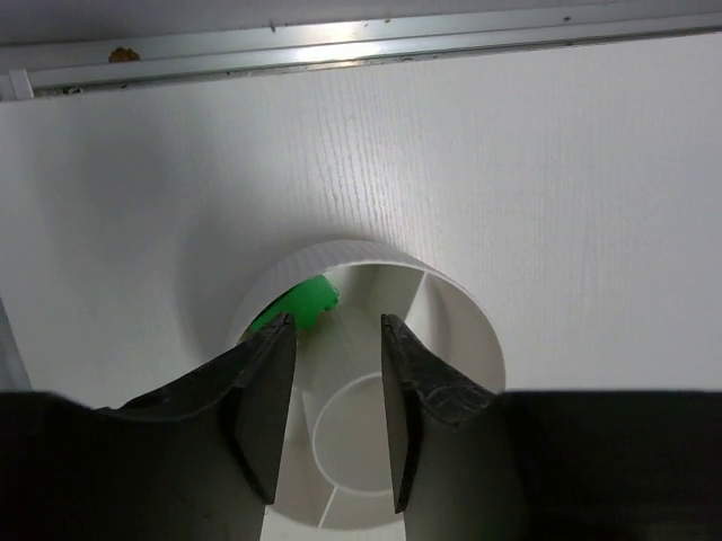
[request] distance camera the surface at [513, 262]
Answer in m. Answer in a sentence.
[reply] From the lens, the surface at [513, 262] is about 0.321 m away.
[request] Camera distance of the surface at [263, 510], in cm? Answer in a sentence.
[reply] From where the picture was taken, the surface at [263, 510] is about 10.6 cm away.
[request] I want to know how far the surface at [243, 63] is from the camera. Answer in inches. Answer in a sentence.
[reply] From the lens, the surface at [243, 63] is about 10.9 in away.
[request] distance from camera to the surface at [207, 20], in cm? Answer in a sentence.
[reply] The estimated depth of the surface at [207, 20] from the camera is 28.0 cm.
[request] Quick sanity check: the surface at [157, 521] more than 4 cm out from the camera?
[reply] Yes
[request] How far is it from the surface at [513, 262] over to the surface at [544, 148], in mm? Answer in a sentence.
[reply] Going straight from the surface at [513, 262] to the surface at [544, 148] covers 82 mm.
